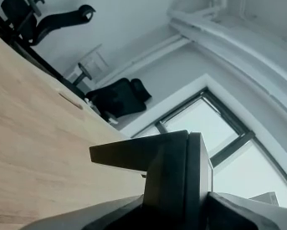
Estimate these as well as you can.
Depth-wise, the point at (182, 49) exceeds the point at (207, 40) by 0.58 meters.
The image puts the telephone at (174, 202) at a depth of 0.06 meters.
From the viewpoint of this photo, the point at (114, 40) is 1.88 meters away.
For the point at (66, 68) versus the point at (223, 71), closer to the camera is the point at (223, 71).
